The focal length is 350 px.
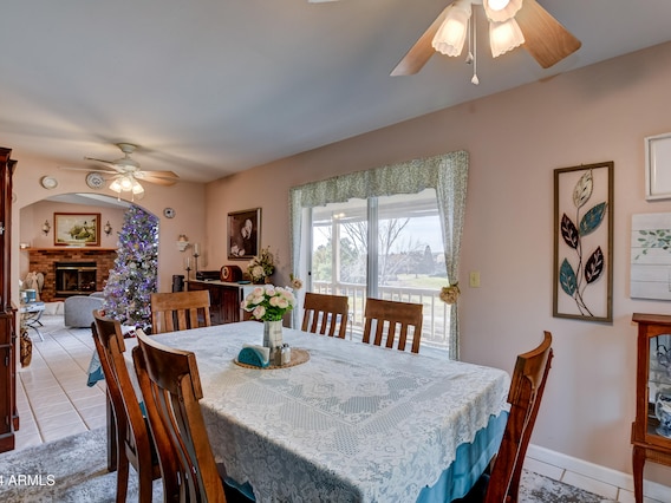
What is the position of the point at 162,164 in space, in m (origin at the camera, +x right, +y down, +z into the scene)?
(-2.26, -1.14, 4.69)

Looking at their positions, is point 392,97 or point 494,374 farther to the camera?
point 392,97

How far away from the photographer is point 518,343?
8.02 feet

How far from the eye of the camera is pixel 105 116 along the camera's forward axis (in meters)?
3.07

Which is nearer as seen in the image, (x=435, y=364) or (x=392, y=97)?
(x=435, y=364)

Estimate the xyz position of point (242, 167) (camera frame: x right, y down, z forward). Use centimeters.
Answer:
(-127, -116, 488)

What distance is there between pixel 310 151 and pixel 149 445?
326 centimetres

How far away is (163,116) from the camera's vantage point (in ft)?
10.1

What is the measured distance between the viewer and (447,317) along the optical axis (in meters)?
3.25

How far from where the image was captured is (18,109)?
2.95 m

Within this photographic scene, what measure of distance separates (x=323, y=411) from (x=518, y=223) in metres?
1.96

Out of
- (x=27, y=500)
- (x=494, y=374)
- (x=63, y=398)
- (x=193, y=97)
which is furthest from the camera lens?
(x=63, y=398)

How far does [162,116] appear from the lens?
3078mm

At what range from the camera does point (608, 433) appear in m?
2.08

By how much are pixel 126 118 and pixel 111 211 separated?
750 cm

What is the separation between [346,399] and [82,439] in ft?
8.24

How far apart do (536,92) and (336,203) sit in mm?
2152

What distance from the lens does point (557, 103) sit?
2.30m

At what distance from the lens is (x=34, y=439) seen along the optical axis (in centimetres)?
272

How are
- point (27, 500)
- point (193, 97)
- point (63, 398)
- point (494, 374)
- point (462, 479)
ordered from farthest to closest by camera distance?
1. point (63, 398)
2. point (193, 97)
3. point (27, 500)
4. point (494, 374)
5. point (462, 479)

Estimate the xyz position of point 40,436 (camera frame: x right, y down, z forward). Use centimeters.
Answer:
(-225, 142, 277)

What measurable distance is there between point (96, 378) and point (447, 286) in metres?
2.60

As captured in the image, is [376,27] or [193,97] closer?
[376,27]
